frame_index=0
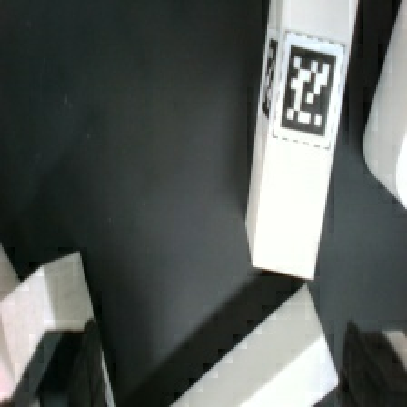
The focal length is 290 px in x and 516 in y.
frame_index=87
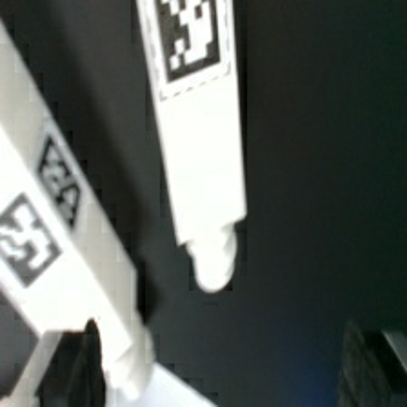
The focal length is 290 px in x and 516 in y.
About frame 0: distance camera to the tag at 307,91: 126 mm
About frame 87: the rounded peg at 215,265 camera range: 137 mm
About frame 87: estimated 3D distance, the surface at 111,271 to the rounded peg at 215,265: 49 mm
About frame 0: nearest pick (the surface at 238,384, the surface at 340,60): the surface at 340,60
